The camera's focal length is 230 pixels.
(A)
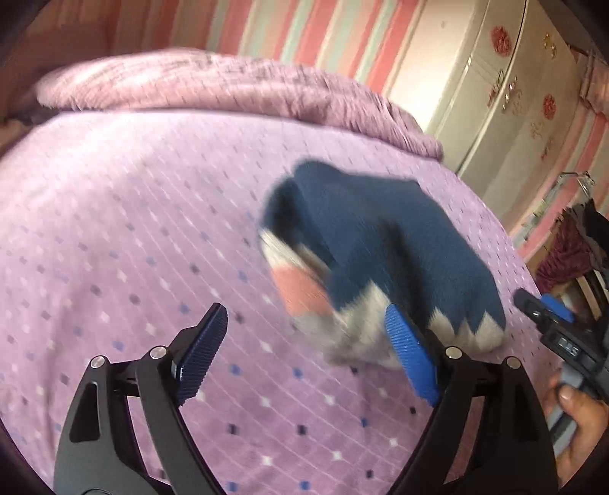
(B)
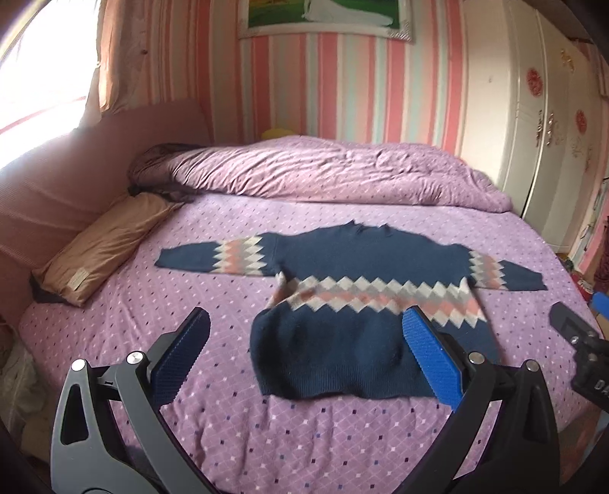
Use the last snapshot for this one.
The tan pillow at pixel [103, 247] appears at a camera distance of 59.9 cm.
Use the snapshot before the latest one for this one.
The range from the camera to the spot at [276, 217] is 25.7 cm.
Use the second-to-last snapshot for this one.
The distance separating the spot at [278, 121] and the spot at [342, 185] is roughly 47.6 cm.
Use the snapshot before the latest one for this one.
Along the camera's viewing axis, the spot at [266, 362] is 17.4 cm out.
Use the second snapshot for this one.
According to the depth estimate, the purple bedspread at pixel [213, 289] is 55.9 cm from the camera.
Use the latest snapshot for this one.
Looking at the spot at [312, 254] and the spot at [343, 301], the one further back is the spot at [312, 254].
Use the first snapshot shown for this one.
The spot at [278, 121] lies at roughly 62.0 cm from the camera.
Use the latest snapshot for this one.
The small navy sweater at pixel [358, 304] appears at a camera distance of 47.7 cm.
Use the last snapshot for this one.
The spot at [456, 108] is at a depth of 139.3 cm.
